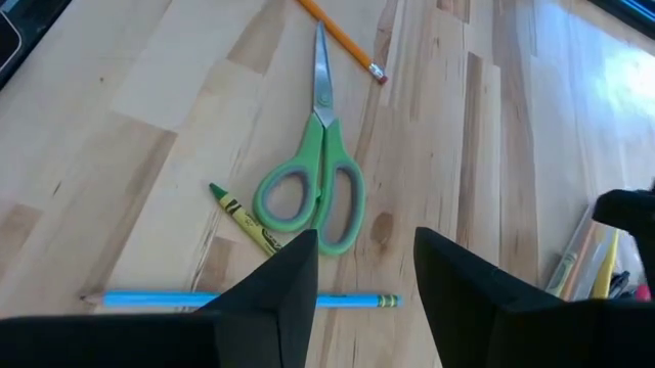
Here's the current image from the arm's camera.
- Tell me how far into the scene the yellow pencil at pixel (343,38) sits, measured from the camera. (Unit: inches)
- 11.3 in
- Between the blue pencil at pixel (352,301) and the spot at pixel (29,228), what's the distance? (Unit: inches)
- 7.3 in
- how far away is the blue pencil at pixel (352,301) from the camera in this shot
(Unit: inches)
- 8.5 in
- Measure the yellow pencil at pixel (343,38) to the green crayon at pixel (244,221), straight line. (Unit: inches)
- 7.1 in
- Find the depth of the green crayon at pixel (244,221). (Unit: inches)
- 8.1 in
